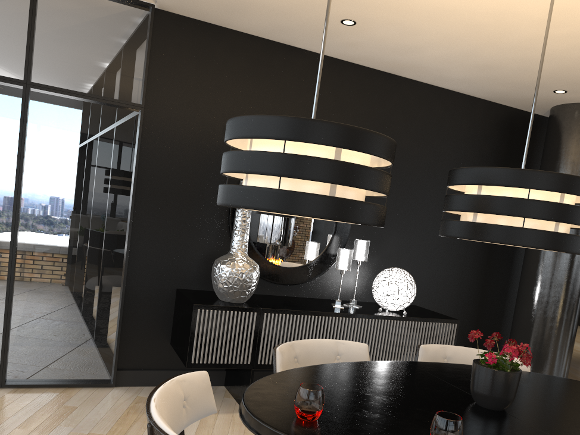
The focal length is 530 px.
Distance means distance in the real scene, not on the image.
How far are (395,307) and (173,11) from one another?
2731mm

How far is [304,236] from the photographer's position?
4.34 metres

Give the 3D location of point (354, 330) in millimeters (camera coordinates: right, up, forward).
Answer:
(483, -851, 3902)

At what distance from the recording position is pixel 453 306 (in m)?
5.01

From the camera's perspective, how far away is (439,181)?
191 inches

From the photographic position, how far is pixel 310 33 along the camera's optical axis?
3913 mm

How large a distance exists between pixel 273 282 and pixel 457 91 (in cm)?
241

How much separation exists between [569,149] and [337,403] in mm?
3882

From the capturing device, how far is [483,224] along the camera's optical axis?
1.85 meters

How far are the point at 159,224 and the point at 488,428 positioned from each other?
277cm

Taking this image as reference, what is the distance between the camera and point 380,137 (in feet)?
4.96

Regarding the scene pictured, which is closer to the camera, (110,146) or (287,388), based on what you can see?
(287,388)

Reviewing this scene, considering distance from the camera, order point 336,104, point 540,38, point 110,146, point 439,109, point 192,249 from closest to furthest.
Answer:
point 540,38 < point 110,146 < point 192,249 < point 336,104 < point 439,109

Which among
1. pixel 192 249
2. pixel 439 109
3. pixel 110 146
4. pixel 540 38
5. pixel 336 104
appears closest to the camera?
pixel 540 38

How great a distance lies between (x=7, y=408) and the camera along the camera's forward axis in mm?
3169

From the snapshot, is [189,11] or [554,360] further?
[554,360]

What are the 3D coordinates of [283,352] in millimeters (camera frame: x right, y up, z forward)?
(-29, -635, 2426)

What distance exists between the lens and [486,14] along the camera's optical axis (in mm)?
3214

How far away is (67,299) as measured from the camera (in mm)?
3660

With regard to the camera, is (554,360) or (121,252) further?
(554,360)

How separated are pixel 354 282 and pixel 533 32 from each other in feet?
7.47

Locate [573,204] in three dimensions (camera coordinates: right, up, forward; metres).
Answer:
(1.02, 0.05, 1.92)

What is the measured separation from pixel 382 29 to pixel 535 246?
2321mm
